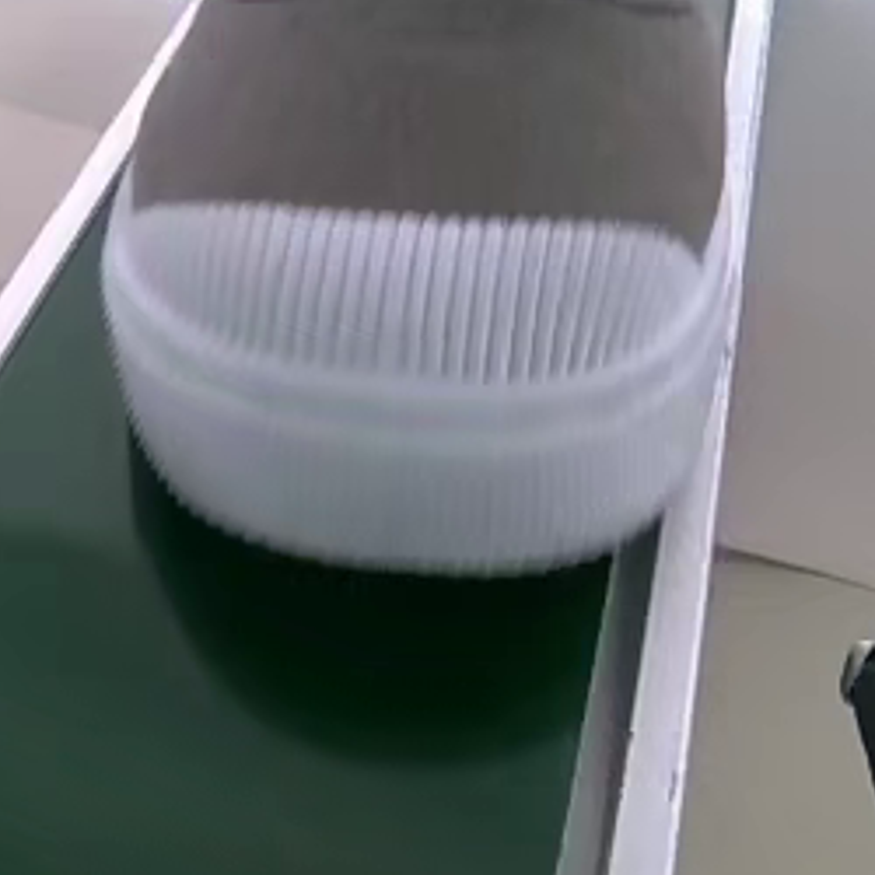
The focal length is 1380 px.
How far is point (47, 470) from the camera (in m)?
0.160
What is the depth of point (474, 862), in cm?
12.5
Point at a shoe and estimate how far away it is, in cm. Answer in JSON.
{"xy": [414, 278], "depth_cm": 12.8}
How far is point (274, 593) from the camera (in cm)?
14.0
